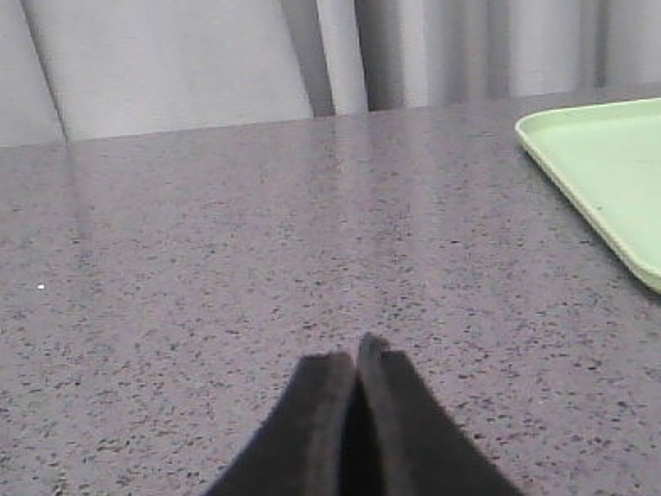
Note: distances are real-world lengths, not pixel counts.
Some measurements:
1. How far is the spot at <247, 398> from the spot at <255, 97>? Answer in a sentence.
From the spot at <247, 398> to the spot at <255, 97> it is 38.9 centimeters.
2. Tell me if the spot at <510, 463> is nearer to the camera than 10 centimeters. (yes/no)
no
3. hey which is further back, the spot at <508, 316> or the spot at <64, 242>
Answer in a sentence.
Ranking the spot at <508, 316> and the spot at <64, 242> by depth, the farther comes out as the spot at <64, 242>.
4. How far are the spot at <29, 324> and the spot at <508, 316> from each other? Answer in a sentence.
Going straight from the spot at <29, 324> to the spot at <508, 316> covers 20.6 centimeters.
